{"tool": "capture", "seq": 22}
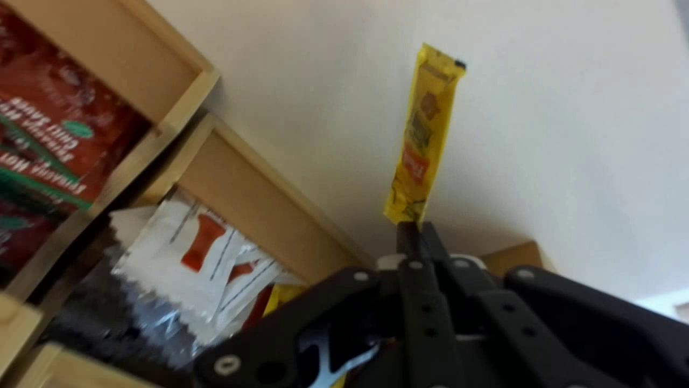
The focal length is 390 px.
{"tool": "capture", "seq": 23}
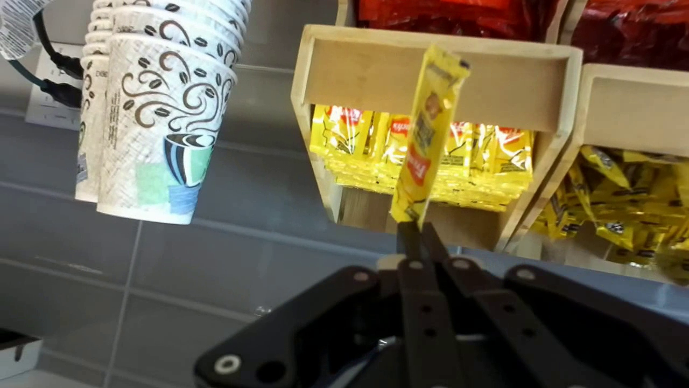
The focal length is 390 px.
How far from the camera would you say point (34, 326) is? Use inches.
21.0

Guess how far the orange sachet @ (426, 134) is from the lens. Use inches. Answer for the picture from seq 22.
5.5

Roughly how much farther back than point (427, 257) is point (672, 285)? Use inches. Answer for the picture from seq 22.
5.0

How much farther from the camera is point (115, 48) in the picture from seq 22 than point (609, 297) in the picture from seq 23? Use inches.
1.7

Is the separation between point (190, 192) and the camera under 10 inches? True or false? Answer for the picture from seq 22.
true

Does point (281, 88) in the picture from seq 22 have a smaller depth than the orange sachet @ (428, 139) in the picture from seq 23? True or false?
false

